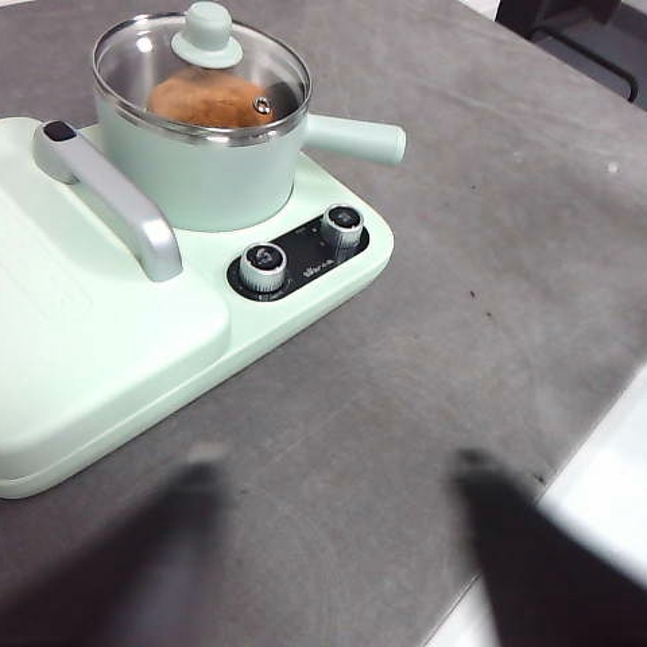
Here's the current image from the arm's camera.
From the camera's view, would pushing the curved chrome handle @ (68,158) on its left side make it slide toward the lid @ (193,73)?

Yes

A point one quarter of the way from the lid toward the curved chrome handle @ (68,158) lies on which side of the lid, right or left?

Left

